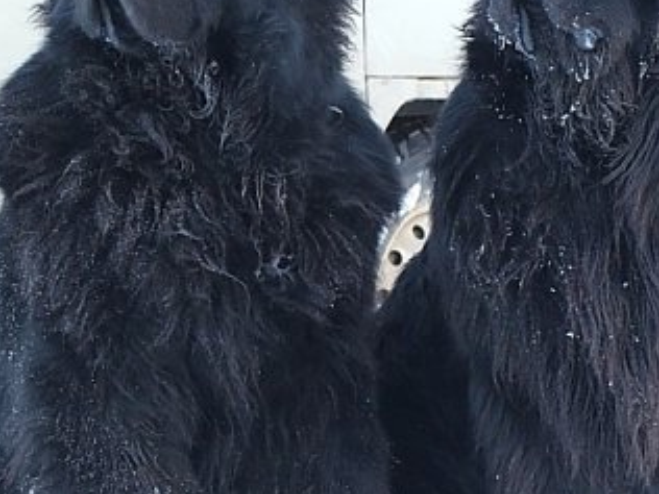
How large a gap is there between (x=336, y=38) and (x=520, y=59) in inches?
13.8

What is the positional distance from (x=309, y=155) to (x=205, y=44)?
0.26 m

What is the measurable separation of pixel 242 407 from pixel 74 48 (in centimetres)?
69

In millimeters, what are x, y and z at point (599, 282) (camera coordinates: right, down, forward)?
(449, 58, 2354)

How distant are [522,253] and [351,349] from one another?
34 cm

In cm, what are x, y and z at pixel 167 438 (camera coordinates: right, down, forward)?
(-26, 31, 228)

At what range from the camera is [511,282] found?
2.38m

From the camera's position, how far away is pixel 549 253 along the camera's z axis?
237 centimetres

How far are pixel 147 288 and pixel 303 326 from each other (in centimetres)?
29

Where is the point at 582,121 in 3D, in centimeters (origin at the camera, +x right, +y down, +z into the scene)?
(43, -21, 237)

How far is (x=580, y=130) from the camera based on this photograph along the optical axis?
7.82ft

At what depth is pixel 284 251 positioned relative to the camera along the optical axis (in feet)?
7.74

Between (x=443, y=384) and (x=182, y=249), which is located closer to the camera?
(x=182, y=249)

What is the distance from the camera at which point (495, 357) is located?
2403 mm

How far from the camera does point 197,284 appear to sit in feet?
7.52

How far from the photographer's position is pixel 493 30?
8.07 feet

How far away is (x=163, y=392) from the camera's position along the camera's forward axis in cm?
226

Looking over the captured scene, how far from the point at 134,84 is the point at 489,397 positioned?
0.81 m

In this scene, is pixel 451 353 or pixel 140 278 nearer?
pixel 140 278

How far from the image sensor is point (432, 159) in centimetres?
258
